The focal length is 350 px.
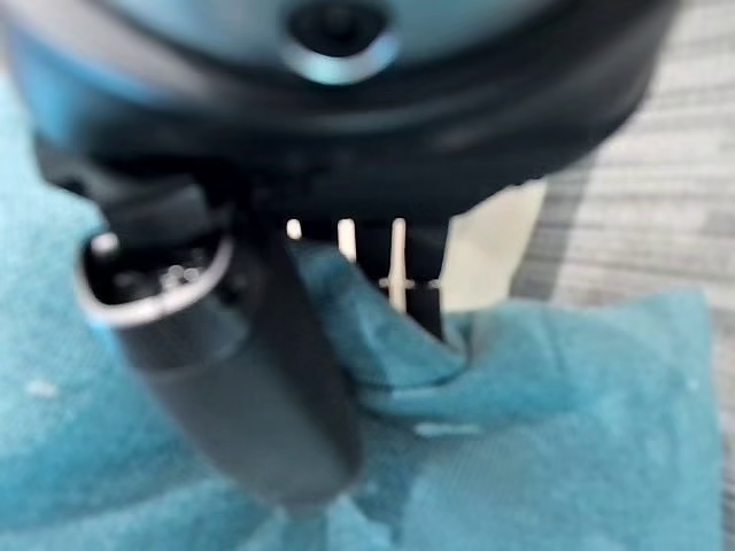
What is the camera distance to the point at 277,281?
7.0cm

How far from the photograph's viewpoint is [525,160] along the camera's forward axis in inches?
2.61

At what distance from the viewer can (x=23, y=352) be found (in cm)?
7.5

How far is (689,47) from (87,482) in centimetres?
79.7

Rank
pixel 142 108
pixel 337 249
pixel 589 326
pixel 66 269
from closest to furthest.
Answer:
pixel 142 108 → pixel 66 269 → pixel 337 249 → pixel 589 326

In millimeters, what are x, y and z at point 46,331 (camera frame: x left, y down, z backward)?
(68, 9, -74)

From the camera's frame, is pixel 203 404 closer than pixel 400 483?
Yes

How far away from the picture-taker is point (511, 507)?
0.351ft

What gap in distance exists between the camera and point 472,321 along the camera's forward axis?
0.367 ft

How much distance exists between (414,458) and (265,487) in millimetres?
44

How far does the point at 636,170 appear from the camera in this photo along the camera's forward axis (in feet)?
1.700

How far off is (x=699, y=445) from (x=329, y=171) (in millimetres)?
140

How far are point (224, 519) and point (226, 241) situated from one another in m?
0.080

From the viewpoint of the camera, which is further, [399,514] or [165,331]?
[399,514]

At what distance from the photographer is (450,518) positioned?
0.105 m

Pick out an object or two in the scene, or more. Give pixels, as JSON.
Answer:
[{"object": "teal fabric", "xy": [550, 402]}]

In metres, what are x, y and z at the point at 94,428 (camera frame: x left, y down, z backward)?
(0.063, 0.033, -0.080)

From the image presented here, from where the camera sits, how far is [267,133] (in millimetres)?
53
